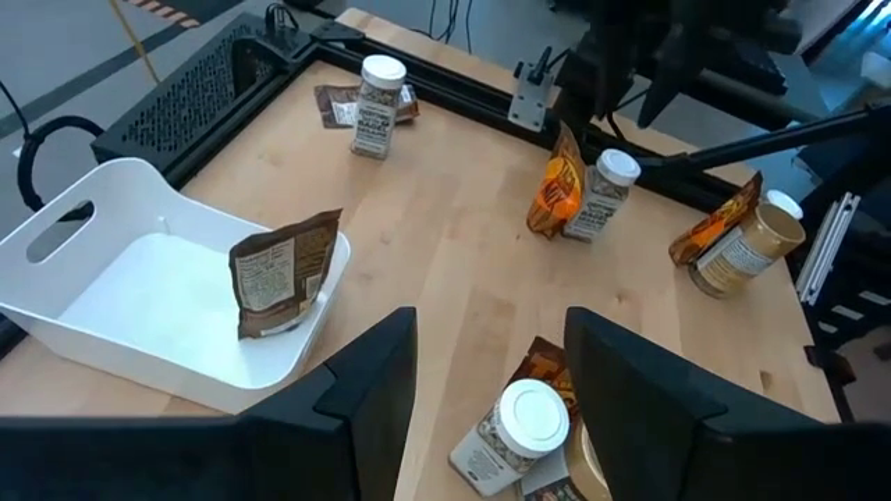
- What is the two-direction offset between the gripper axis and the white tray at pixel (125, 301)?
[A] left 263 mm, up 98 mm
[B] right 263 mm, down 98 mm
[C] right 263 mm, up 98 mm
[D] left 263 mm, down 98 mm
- D
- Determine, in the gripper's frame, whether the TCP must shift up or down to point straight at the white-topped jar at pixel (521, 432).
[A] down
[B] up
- A
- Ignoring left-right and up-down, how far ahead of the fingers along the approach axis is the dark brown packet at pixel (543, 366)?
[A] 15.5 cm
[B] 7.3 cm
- A
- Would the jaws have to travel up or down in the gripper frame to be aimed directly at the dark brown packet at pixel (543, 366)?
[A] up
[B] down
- B
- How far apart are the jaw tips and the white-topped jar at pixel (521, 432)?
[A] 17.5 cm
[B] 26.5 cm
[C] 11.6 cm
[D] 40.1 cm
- A
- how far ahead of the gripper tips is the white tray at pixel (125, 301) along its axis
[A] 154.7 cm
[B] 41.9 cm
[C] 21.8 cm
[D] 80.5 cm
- C
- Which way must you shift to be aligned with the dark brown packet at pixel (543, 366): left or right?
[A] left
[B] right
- B
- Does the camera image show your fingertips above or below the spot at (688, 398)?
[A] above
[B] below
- A
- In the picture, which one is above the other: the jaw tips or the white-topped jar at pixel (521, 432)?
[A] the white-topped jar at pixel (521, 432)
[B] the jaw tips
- B
